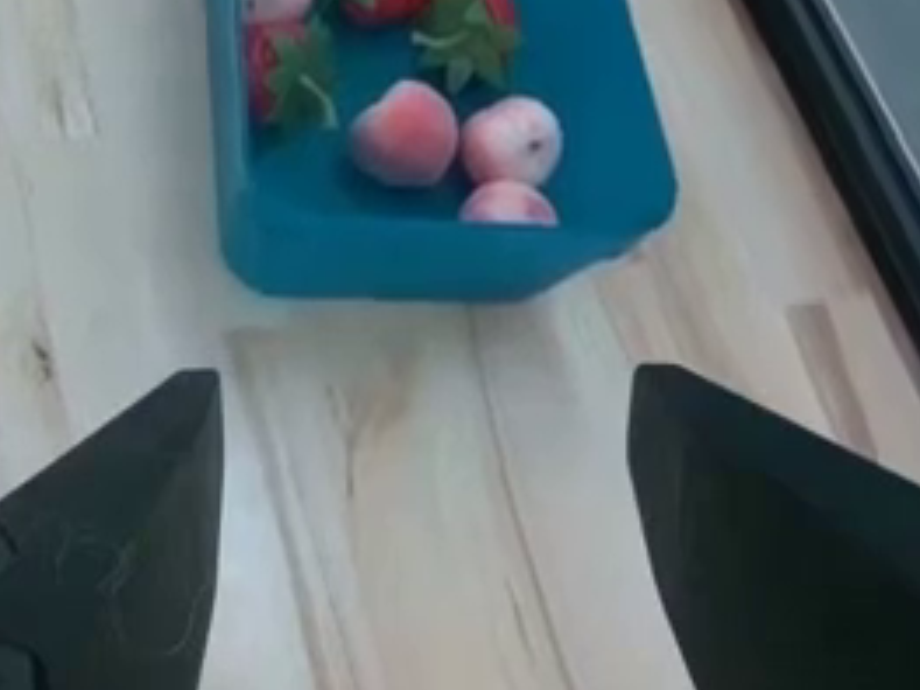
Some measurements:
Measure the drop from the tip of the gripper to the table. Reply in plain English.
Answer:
The drop is 21.2 centimetres.
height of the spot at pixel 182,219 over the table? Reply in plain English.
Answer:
Its height is 0.0 centimetres.
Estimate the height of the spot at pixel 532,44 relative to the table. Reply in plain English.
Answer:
It's 1.8 centimetres up.
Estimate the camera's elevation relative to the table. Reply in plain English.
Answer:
The camera is at 31.0 centimetres.
